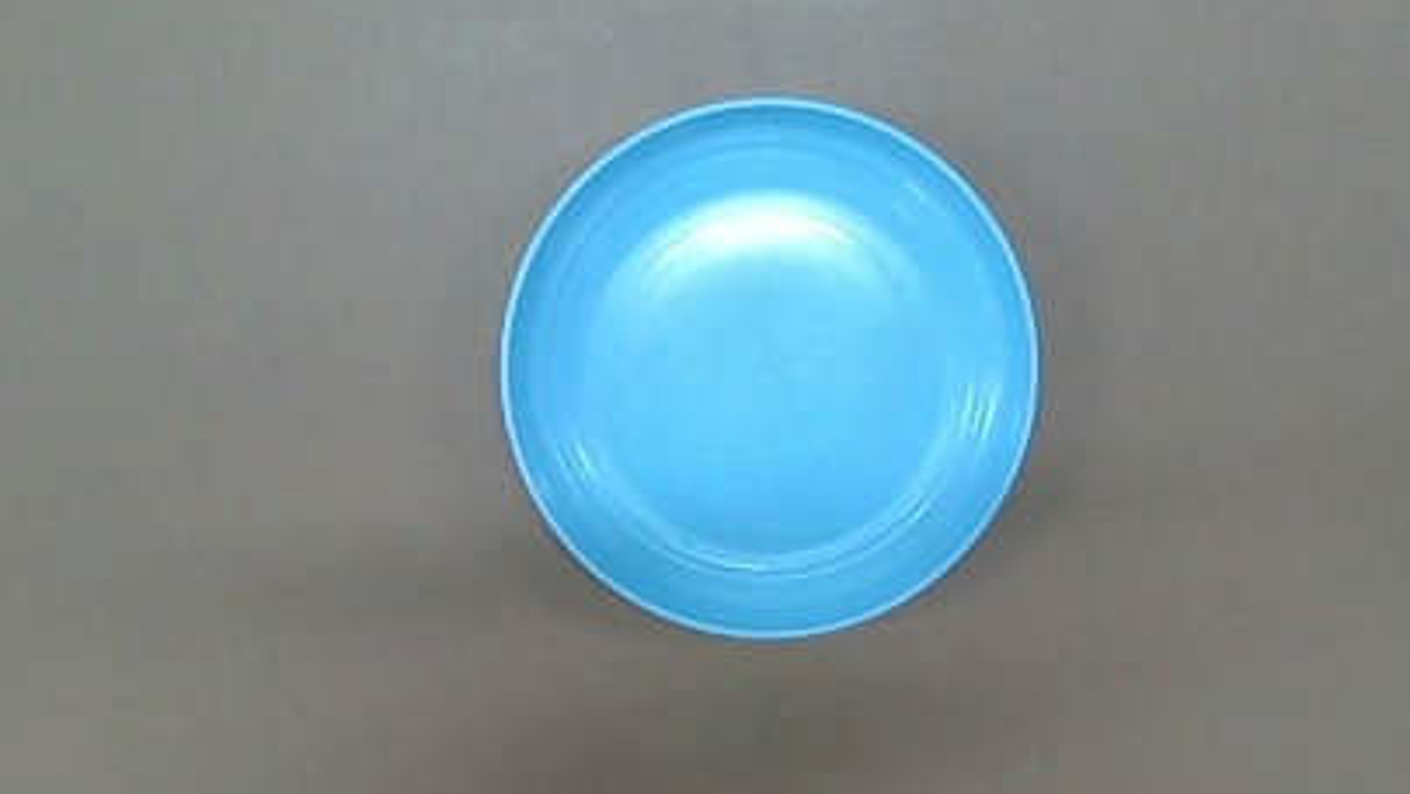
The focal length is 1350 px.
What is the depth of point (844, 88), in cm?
49.3
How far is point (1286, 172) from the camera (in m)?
0.50
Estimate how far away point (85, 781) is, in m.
0.55
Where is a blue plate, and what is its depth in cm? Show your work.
Pixel: (767, 343)
Endpoints: (769, 102), (769, 635)
Size in pixels = 635 - 102 = 533 px
Actual size ≈ 19.5 cm
Distance from the camera = focal length * actual size / size in pixels = 1350 * 19.5 / 533 = 49.4 cm
